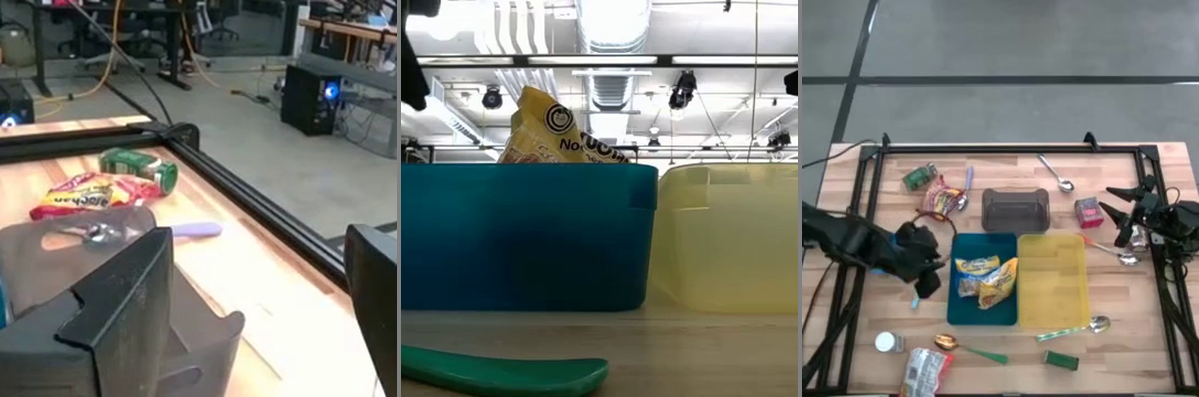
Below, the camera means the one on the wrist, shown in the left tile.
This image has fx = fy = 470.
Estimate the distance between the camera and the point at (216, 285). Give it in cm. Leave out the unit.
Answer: 49
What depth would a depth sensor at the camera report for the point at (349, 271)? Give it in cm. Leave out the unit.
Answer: 10
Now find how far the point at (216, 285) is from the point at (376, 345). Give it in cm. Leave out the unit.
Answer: 40
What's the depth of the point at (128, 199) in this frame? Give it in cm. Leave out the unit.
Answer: 56
